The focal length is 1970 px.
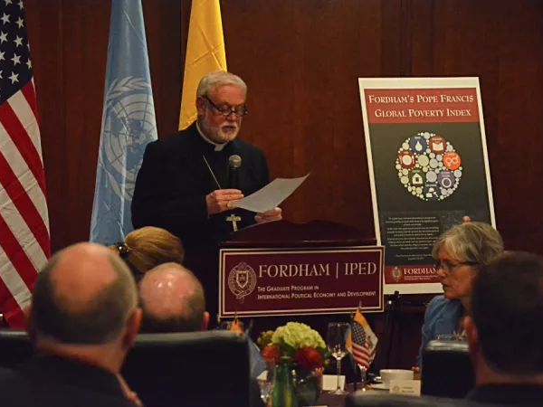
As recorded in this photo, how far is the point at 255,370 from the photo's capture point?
18.3 feet

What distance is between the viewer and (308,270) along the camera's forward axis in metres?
6.74

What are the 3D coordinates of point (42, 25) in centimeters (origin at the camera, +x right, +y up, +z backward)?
(-145, 113, -1252)

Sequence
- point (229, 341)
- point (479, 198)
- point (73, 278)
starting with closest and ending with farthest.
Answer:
point (73, 278) → point (229, 341) → point (479, 198)

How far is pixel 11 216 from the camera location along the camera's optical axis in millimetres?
10101

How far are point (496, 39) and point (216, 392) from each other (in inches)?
359

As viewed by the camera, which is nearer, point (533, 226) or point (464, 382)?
point (464, 382)

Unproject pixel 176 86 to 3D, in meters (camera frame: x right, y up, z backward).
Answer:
(-0.61, 0.75, -12.69)

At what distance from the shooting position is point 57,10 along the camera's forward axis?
41.1 feet

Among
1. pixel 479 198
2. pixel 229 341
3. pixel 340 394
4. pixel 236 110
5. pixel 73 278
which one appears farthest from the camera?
pixel 479 198

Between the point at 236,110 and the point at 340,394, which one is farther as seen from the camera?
the point at 236,110

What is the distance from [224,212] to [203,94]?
574 millimetres

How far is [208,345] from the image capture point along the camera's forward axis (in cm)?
407

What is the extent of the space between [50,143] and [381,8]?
2324 mm

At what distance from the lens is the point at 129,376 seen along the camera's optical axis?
4051 mm

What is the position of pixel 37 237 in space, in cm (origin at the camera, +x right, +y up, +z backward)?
(-121, -17, -1015)

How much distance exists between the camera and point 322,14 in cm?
1281

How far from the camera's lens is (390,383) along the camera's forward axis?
234 inches

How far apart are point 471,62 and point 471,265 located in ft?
18.9

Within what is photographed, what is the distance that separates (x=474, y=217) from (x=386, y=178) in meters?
0.60

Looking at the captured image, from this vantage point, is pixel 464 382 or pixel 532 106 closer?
pixel 464 382

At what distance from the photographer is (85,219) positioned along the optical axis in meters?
12.6

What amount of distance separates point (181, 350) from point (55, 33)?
8.69 meters
